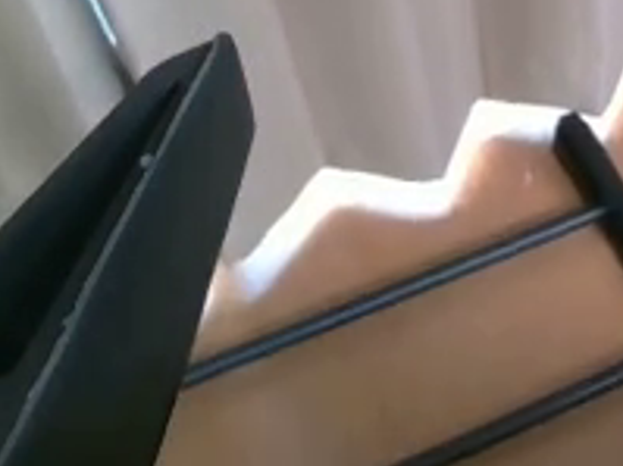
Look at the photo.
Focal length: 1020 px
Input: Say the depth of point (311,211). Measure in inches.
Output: 42.4 inches
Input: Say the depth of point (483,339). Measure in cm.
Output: 96.2 centimetres
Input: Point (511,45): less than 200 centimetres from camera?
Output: yes
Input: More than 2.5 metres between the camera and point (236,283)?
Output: no
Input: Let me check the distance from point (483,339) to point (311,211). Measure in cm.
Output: 22.9 centimetres
